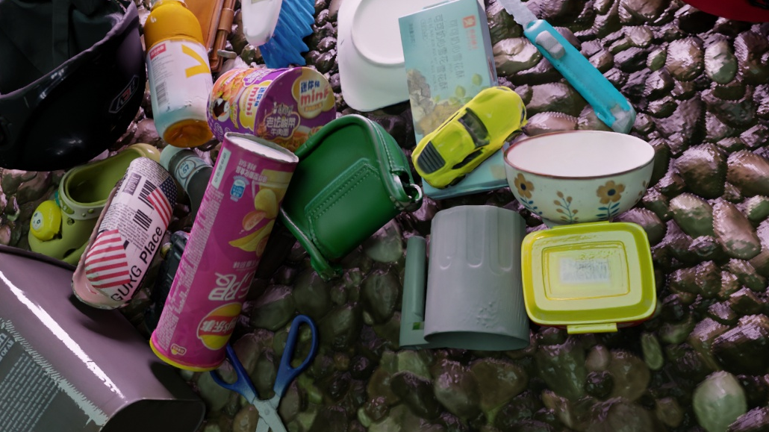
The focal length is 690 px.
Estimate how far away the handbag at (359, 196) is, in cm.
62.8
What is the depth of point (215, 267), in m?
0.59
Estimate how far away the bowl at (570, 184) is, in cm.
55.4
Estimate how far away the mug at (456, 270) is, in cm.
57.4
